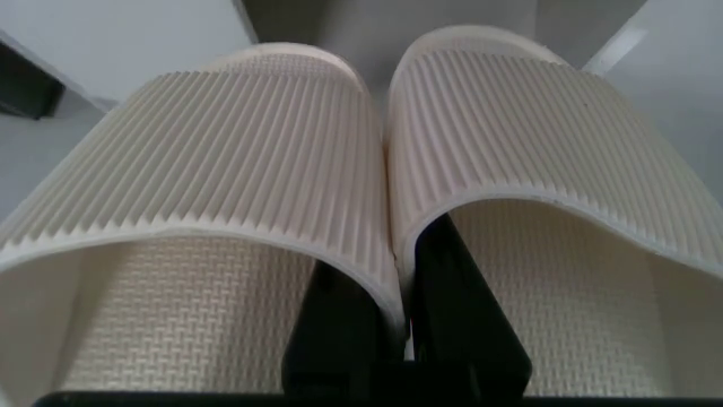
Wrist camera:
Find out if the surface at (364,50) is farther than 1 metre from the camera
no
